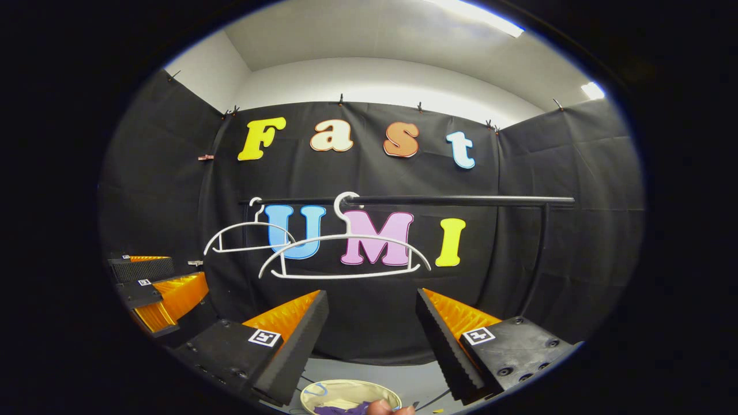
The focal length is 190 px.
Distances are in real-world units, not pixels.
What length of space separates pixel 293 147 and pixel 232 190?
43.7 centimetres

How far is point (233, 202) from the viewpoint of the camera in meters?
0.81

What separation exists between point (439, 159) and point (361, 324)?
1164 millimetres

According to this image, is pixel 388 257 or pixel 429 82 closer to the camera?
pixel 388 257

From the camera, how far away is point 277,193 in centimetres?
82.9

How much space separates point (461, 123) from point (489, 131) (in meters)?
0.27

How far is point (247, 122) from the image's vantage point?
80.7 centimetres

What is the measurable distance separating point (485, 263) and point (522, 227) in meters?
0.36

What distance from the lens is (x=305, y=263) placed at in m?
0.86

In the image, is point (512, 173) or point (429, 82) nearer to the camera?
point (512, 173)

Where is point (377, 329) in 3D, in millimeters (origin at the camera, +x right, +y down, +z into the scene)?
(44, 808, 907)

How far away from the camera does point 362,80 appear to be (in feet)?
3.69

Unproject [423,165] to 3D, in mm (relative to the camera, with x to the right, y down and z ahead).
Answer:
(287, -282, 935)

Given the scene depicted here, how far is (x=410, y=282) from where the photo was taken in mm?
926

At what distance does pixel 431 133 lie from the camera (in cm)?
95.1

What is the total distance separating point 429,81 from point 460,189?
3.998ft

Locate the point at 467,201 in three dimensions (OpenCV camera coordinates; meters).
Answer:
(0.149, -0.019, 0.255)

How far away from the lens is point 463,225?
0.96 meters

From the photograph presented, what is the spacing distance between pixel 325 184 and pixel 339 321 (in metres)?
0.87

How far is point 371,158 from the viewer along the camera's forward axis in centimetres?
89.9
